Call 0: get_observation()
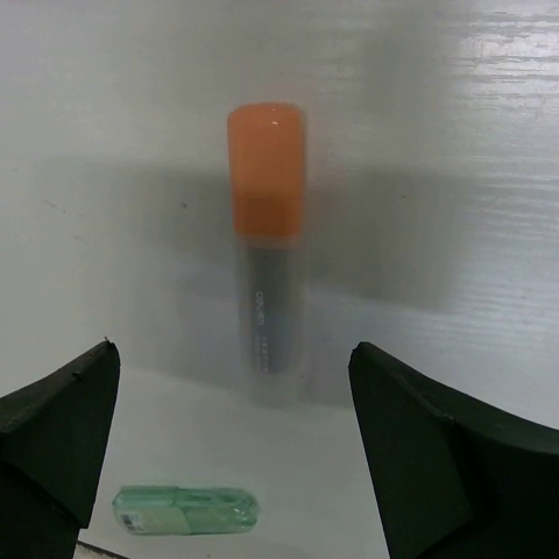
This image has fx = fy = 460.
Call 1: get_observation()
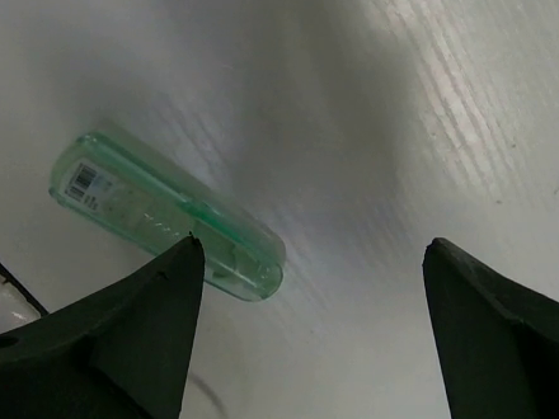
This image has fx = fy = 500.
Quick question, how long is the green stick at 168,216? 0.083m
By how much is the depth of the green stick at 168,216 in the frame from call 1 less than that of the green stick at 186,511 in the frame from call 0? 0.071m
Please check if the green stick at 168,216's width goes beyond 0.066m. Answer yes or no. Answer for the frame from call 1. no
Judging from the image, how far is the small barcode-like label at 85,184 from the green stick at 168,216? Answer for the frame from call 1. 0.028m
